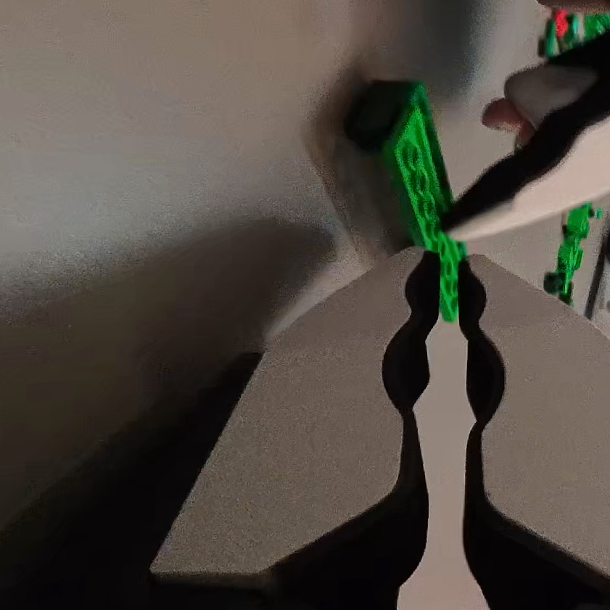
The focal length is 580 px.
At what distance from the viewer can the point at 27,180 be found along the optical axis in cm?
8.3

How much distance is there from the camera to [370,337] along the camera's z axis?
0.098 metres

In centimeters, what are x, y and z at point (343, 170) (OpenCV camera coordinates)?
(1.1, -3.2, 13.9)

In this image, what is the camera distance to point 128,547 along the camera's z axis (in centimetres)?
7.2

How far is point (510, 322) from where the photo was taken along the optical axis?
0.316 feet

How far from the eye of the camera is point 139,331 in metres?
0.100

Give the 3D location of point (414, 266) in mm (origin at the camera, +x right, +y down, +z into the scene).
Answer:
(23, -8, 115)

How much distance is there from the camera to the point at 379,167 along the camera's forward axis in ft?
0.500

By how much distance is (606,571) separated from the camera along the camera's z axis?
57mm

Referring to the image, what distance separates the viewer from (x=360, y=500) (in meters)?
0.071

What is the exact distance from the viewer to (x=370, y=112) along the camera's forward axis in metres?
0.135
